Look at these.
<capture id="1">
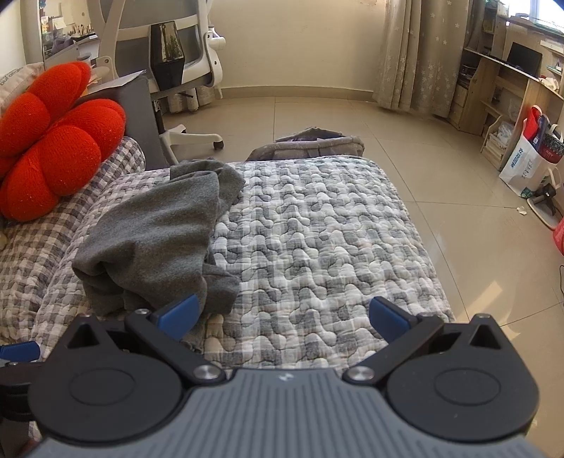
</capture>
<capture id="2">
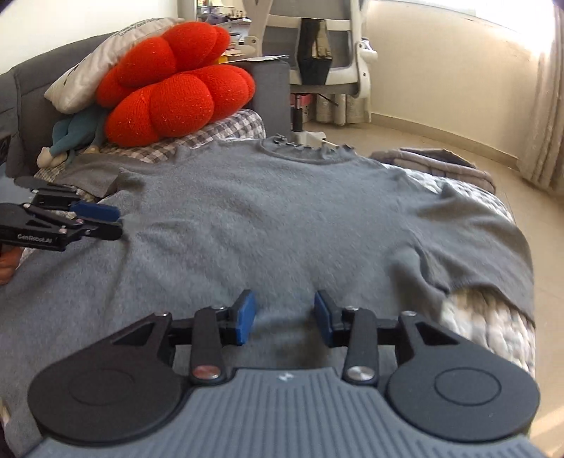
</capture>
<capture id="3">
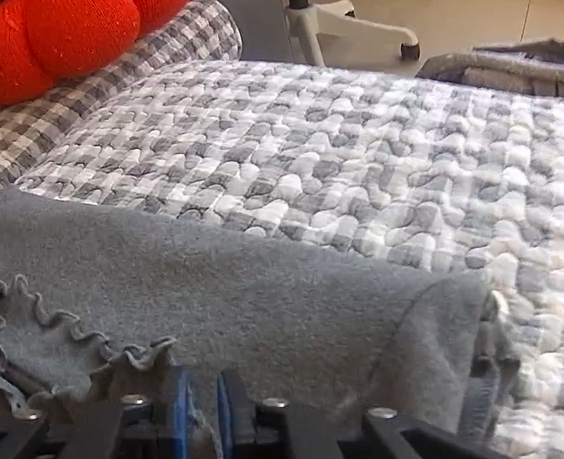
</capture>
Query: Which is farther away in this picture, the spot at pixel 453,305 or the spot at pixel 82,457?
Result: the spot at pixel 453,305
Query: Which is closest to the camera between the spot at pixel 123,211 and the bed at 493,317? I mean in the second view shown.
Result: the bed at 493,317
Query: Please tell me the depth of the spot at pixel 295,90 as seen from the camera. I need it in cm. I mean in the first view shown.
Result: about 189 cm
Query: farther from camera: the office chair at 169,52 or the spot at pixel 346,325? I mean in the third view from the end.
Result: the office chair at 169,52
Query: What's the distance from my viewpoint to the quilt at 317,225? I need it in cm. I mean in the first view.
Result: about 33 cm
